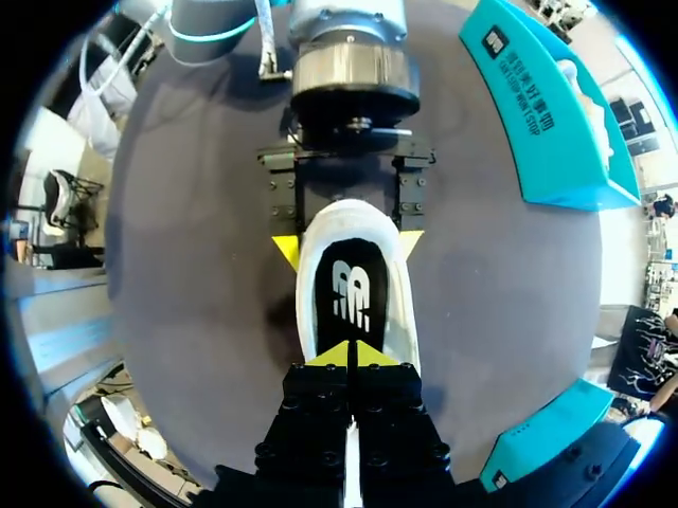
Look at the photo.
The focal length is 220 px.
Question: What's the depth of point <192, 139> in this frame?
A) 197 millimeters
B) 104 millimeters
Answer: A) 197 millimeters

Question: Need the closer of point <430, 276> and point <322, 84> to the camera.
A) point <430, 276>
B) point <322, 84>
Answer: B) point <322, 84>

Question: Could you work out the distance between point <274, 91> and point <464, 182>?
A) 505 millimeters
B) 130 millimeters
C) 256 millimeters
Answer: C) 256 millimeters

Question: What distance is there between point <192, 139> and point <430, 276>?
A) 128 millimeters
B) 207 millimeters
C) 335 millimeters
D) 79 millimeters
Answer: C) 335 millimeters

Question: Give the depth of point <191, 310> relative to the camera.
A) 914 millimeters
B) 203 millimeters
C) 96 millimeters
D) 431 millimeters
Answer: B) 203 millimeters

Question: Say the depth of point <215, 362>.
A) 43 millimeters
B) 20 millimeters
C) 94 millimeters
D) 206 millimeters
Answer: D) 206 millimeters

